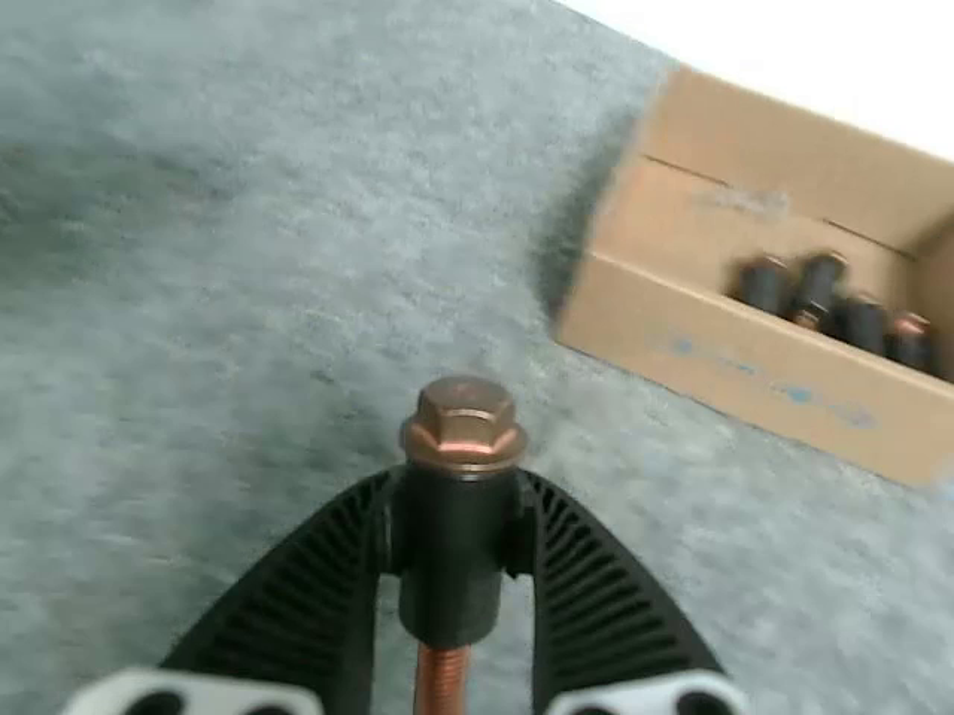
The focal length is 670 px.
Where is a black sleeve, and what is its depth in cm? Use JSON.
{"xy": [447, 551], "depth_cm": 11.3}
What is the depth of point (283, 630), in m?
0.084
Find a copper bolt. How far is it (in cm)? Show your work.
Pixel: (462, 423)
Edges: (404, 424), (517, 424)
Size in the image = 517 - 404 = 113 px
Physical size: about 1.9 cm
Depth = focal length * physical size / size in the image = 670 * 1.9 / 113 = 11.3 cm
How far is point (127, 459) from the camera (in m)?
0.212
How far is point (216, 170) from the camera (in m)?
0.306
